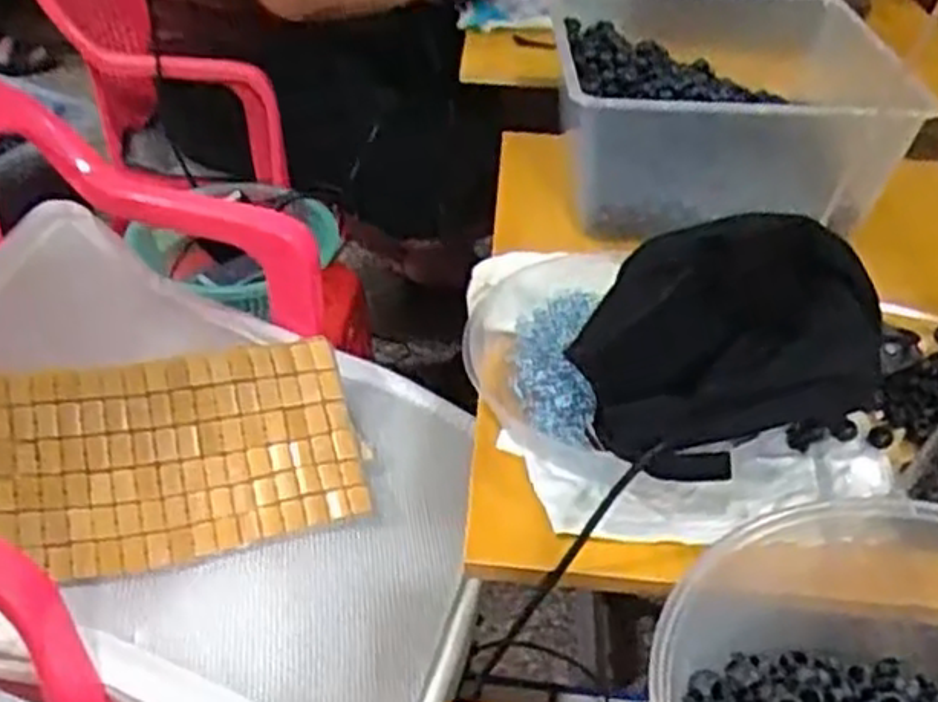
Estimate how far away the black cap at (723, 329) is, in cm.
58.8
